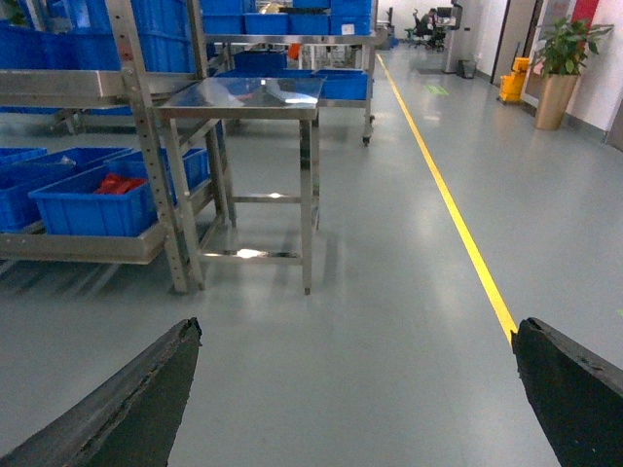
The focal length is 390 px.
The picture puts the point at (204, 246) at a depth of 2.03m.
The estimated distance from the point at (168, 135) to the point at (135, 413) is 1.41m.
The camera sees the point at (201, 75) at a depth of 1.78m.
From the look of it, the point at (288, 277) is 1.79m from the camera.
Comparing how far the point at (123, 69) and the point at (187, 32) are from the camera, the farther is the point at (187, 32).
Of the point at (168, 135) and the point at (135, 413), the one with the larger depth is the point at (168, 135).
